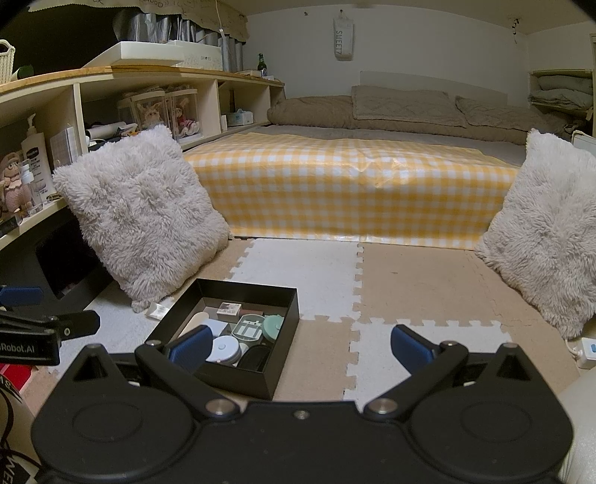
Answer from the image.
[request] Can you see whether the point at <434, 334> or the box at <238, 376> is farther from the camera?
[reply] the point at <434, 334>
[request] Please give distance of the box at <238, 376> from the point at <484, 110>.
[reply] ~199.0 cm
[request] Give the range difference of the point at <484, 110> relative to the point at <278, 319>.
[reply] ~91.0 cm
[request] How far does the point at <125, 134> lie from the point of view of this shot?
[reply] ~62.4 cm
